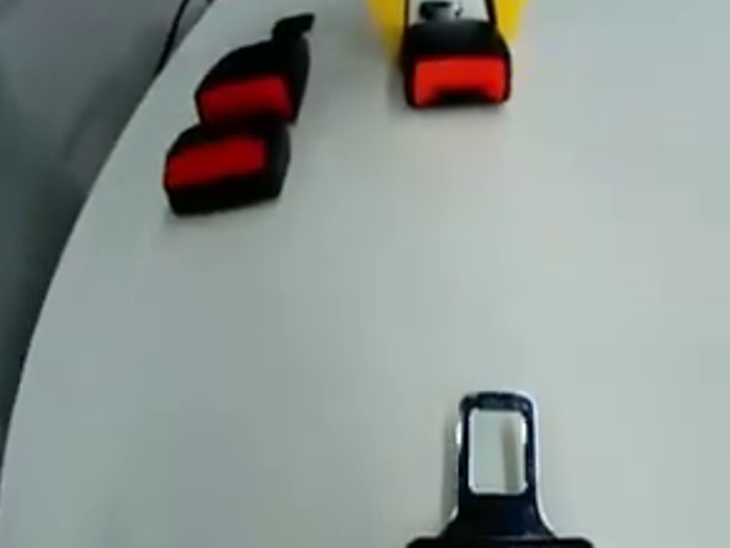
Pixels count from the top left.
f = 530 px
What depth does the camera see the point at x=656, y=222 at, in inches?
About 7.5 inches from the camera.
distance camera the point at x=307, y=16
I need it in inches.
Depth: 13.9 inches.
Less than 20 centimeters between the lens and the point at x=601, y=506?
Yep.
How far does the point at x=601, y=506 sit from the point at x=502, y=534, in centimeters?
About 3.2 centimeters apart.
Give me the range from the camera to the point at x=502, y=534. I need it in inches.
Looks like 4.8 inches.
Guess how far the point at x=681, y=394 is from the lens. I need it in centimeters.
That's 14.4 centimeters.
